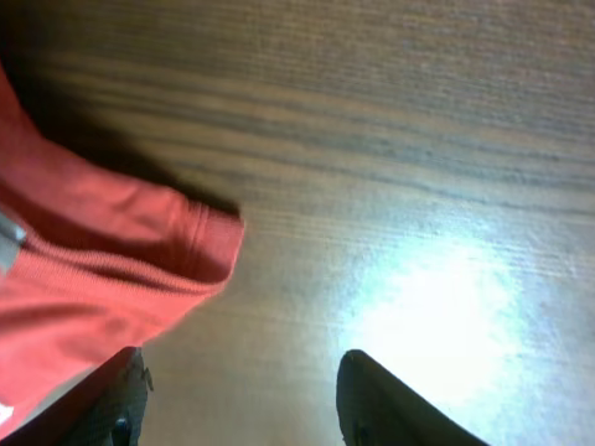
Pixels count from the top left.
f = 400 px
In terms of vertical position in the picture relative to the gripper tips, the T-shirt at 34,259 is further up.
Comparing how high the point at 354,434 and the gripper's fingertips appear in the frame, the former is lower.
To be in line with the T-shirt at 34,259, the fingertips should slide 7.5 cm to the left.
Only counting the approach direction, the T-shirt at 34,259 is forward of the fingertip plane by 5.4 cm.
